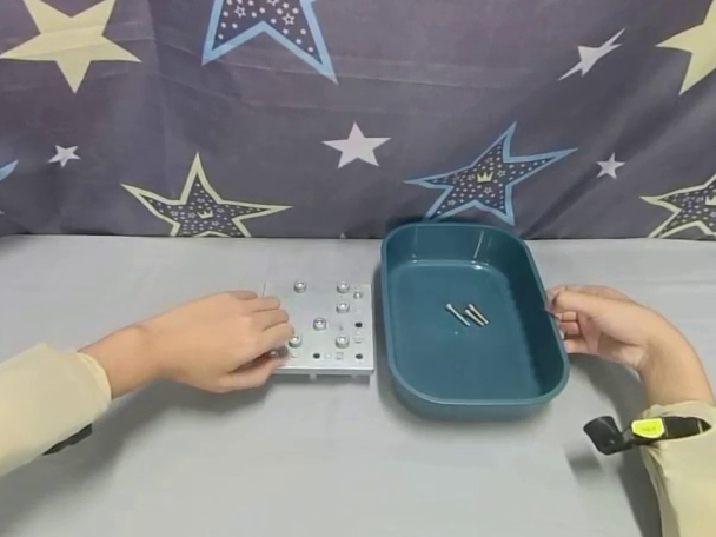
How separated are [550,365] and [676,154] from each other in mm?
284

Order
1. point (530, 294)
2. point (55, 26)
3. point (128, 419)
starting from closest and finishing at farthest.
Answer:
1. point (55, 26)
2. point (128, 419)
3. point (530, 294)

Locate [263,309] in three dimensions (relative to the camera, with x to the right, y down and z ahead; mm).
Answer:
(-84, 39, 511)

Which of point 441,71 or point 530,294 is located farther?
point 530,294

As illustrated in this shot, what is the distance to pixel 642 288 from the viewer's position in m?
0.681

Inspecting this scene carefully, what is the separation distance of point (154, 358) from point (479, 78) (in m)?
0.375

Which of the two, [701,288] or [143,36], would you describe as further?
[701,288]

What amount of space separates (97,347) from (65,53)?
0.292 m

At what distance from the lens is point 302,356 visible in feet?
1.807

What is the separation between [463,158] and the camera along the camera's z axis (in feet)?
1.946

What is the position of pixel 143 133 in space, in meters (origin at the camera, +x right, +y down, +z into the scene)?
(-0.229, -0.160, 0.601)

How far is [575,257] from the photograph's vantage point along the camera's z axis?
73.9cm

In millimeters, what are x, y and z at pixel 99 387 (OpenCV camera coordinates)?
(-186, 94, 422)

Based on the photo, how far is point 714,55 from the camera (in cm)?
53.1

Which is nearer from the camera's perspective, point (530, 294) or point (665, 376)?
point (665, 376)

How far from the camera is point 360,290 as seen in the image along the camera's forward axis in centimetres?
61.5

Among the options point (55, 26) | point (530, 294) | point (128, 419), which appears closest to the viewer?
point (55, 26)

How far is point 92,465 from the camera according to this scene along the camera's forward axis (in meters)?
0.510

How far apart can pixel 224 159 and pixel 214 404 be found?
0.882ft

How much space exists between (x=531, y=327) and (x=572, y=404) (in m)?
0.094

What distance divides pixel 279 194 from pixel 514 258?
0.284 metres

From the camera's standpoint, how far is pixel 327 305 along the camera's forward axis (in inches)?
23.47

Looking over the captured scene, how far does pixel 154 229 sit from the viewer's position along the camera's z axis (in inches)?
27.48
